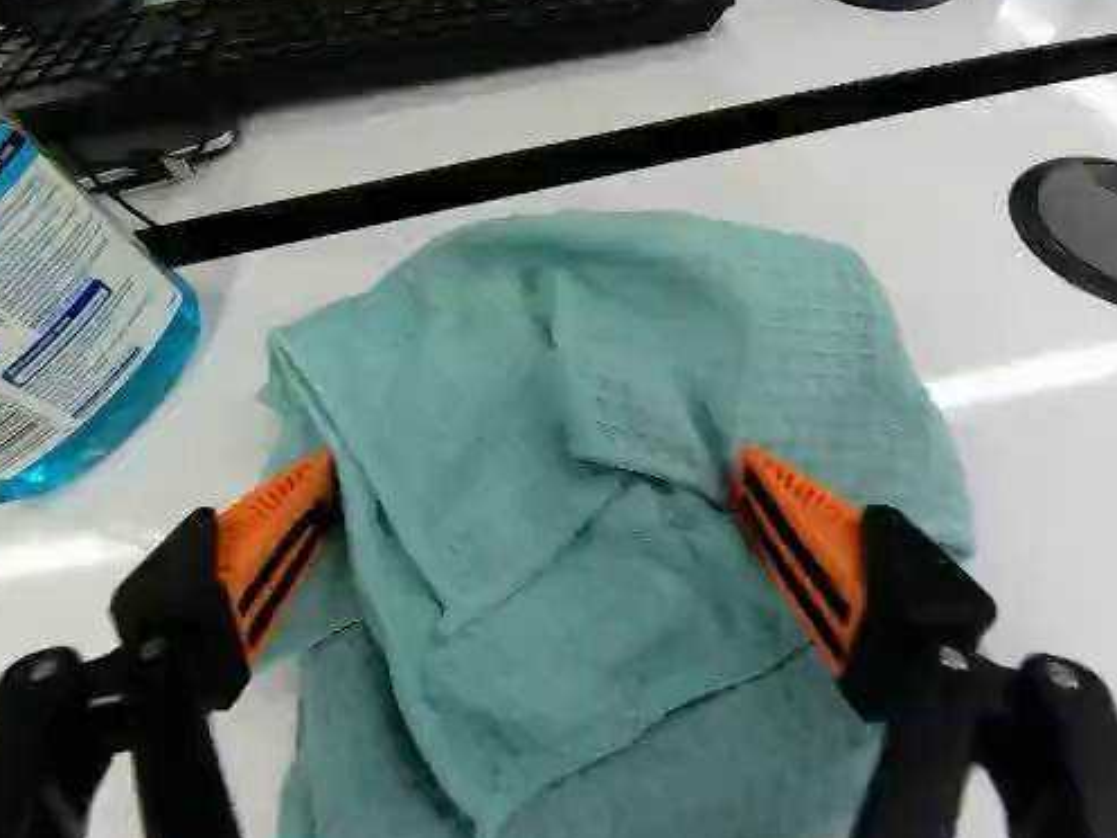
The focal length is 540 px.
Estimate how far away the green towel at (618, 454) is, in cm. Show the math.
True span: about 17.6 cm
Edge pixels: (613, 214), (625, 774)
Span in pixels = sqrt((625 - 613)^2 + (774 - 214)^2) = 560 px
Depth = focal length * true span / span in pixels = 540 * 17.6 / 560 = 17.0 cm
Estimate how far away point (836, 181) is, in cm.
25.8
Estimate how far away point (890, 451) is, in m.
0.17
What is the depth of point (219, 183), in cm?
29.5
